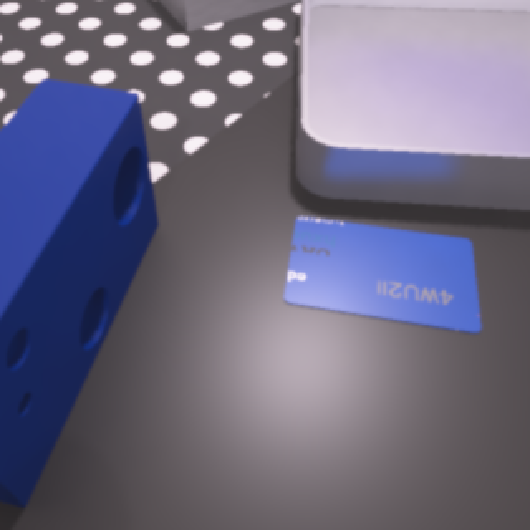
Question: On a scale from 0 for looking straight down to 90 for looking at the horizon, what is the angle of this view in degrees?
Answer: 38

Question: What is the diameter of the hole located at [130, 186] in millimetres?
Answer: 34

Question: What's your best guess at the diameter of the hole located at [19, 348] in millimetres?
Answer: 13

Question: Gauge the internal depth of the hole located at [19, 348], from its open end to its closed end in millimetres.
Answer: 4

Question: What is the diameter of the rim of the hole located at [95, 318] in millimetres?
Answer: 26

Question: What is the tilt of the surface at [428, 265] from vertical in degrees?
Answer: 90

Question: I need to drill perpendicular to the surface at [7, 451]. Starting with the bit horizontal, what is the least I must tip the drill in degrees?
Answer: 0

